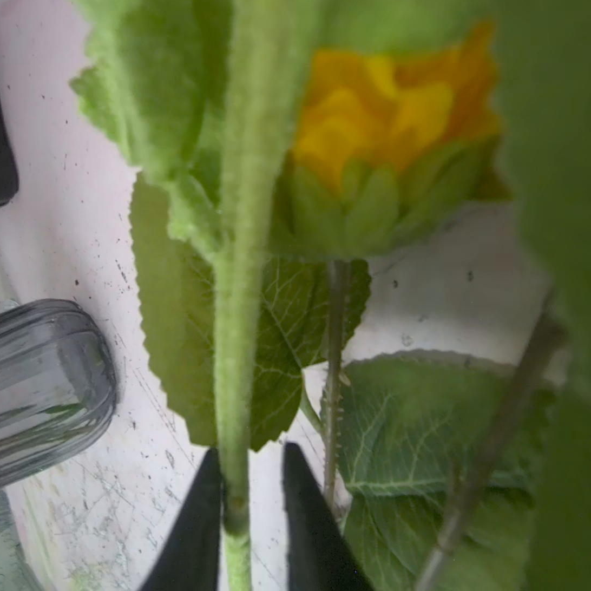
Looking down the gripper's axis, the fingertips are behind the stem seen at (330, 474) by 0.8 inches.
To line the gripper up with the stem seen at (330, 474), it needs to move 1.1 inches to the right.
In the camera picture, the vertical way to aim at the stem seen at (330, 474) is down.
